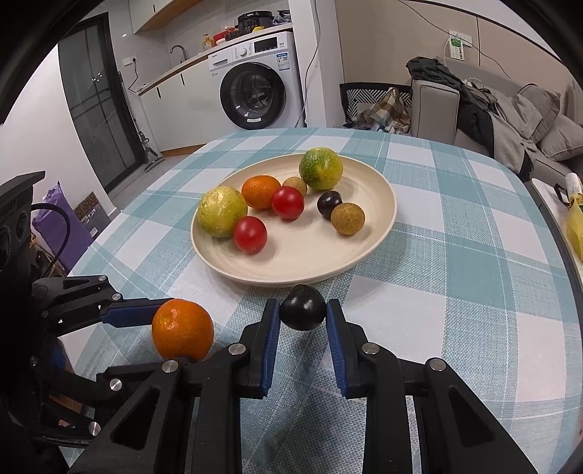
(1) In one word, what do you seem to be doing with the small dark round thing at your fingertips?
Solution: Grasping
(2) Give the depth of the washing machine at (257, 93) relative to the camera.
Solution: 1314 mm
(3) what is distance of the dark round fruit at (303, 308) to the camera
Solution: 115 mm
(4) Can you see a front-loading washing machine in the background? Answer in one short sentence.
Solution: Yes, there is a white washing machine in the background.
(5) Give the depth of the brown longan at (348, 219) relative to the camera.
Solution: 183 mm
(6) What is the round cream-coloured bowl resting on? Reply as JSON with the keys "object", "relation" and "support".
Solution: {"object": "bowl", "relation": "on", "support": "checked tablecloth"}
